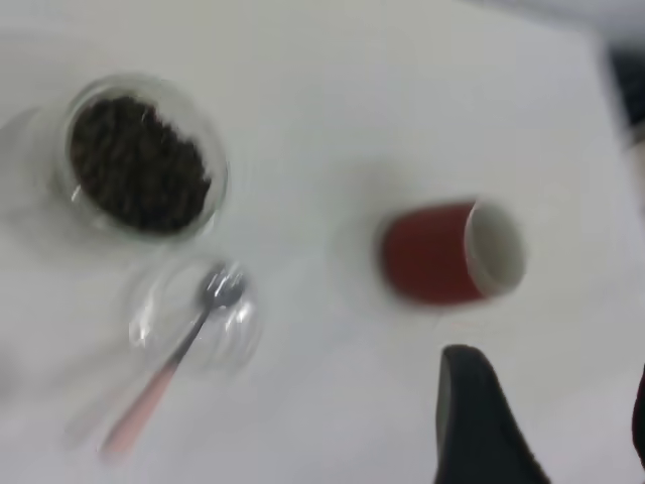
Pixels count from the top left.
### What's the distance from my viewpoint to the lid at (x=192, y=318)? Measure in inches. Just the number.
15.2

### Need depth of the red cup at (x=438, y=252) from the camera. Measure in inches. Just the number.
17.7

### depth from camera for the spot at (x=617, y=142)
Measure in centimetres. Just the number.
87.1

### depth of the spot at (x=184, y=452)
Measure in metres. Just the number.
0.373

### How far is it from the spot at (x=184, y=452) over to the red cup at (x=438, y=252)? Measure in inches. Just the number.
8.6

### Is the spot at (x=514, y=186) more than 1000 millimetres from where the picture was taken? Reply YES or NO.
NO.

